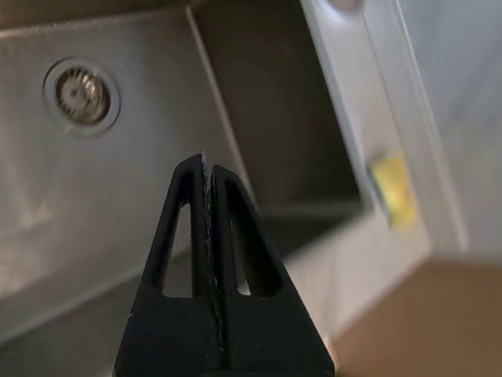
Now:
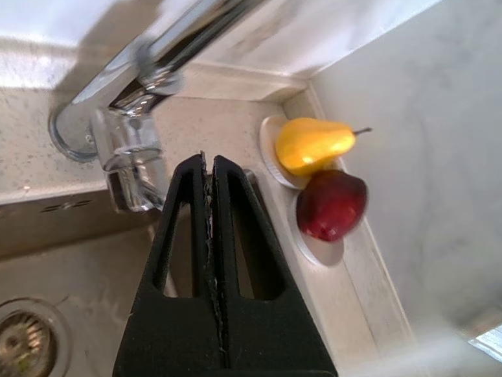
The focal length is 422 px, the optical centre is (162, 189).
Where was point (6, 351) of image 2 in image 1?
[70, 98]
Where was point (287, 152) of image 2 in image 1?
out of view
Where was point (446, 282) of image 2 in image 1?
[458, 23]
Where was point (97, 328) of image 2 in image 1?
[141, 88]
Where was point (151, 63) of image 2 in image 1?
out of view
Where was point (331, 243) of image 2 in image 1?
out of view
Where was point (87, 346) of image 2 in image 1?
[134, 102]
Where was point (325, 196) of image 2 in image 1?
out of view
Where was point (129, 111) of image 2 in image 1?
out of view
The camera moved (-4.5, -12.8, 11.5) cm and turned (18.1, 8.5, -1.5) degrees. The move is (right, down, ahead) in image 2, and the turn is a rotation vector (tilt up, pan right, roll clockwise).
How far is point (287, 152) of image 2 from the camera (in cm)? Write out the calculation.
In image 1: out of view, so can't triangulate
Depth: about 51.4 cm
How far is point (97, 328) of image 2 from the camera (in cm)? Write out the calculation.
In image 1: (141, 88)
Lens distortion: small
With the camera's turn undone = (141, 88) rotated by (-18.1, -8.5, 1.5) degrees = (79, 222)
Shift in y = 222 - 328 = -106 px
Pixels from centre = 222 - 189 = 33 px
Depth = (focal length * move down - pixels from centre * move ahead) / shift = (422 * (-12.8) - 33 * 11.5) / (-106) = (-5401.6 - 379.5) / (-106) = -5781.1 / (-106) = 54.5 cm
